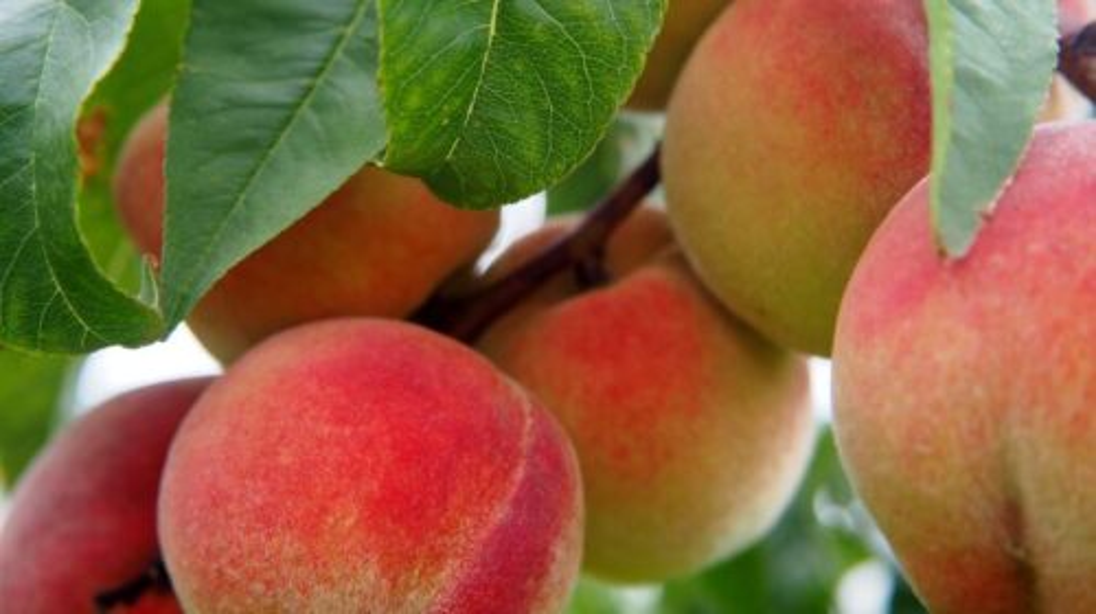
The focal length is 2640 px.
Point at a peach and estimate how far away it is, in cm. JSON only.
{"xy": [318, 251], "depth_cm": 46.7}
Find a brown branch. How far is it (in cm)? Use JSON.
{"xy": [544, 264], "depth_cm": 50.7}
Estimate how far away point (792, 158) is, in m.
0.443
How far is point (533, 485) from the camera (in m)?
0.429
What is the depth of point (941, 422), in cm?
36.8
